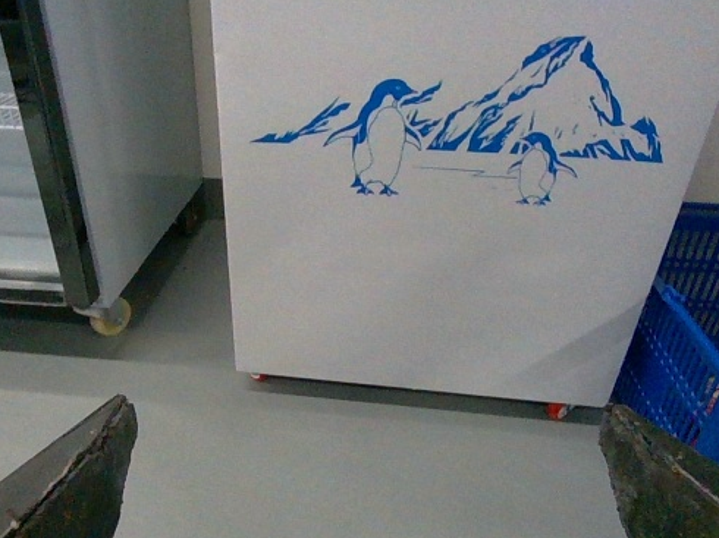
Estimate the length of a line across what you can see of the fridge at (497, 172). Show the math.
Physical span ≈ 50.3 cm
Edge pixels: (223, 172), (691, 172)
Span in the image = 691 - 223 = 468 px
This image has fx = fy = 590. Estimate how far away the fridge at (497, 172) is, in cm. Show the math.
Distance = focal length · physical span / span in the image = 590 · 50.3 / 468 = 63.4 cm
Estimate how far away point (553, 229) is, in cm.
65.8
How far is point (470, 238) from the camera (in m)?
0.679
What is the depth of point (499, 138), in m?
0.613
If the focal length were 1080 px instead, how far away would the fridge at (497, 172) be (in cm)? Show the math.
Distance = focal length · physical span / span in the image = 1080 · 50.3 / 468 = 116.1 cm
